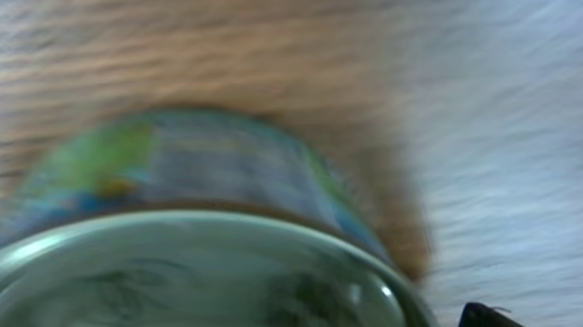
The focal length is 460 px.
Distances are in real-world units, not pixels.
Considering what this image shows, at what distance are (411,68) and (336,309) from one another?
0.147 ft

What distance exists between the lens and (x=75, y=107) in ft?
0.243

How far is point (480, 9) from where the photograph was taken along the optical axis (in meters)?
0.080

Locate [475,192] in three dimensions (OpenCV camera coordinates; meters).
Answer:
(0.037, 0.006, 0.099)

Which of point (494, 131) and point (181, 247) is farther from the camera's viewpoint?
point (494, 131)

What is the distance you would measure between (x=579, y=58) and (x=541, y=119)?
1.2 centimetres

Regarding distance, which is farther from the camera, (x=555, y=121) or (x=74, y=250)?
(x=555, y=121)

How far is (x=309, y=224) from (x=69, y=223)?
1.43 inches

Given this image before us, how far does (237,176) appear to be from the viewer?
72 mm

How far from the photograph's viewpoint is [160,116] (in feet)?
0.252

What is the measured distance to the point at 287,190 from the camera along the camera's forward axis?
0.245 ft

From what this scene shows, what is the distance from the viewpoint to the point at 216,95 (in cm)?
7.8

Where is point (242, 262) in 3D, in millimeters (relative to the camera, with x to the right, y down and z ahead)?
(-8, 16, 74)

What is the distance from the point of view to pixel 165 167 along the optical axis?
0.228 feet

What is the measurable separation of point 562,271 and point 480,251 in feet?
0.076

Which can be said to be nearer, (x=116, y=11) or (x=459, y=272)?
(x=116, y=11)

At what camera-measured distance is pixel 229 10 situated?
72 millimetres

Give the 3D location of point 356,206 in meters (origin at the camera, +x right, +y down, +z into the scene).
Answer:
(0.012, 0.008, 0.091)

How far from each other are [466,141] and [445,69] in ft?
0.053

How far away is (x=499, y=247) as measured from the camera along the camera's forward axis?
0.352 ft

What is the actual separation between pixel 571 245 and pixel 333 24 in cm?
7.7
